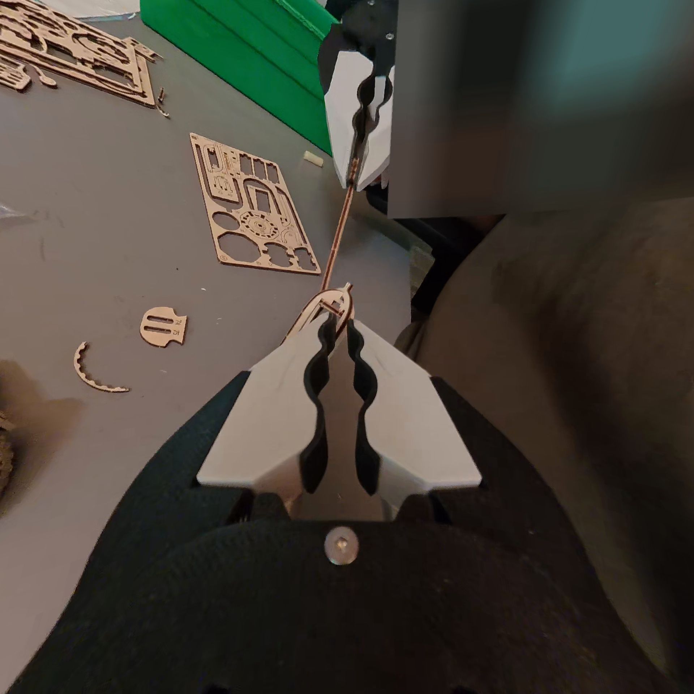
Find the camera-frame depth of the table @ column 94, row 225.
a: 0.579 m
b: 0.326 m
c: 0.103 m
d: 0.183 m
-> d: 0.183 m
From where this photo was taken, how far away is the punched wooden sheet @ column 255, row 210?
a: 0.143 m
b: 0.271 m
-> b: 0.271 m
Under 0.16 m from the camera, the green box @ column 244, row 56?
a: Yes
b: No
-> b: No
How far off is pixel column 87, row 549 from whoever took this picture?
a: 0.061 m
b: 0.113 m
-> b: 0.113 m
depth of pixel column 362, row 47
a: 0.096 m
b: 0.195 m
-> b: 0.195 m
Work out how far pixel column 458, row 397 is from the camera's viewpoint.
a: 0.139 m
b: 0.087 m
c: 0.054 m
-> b: 0.087 m
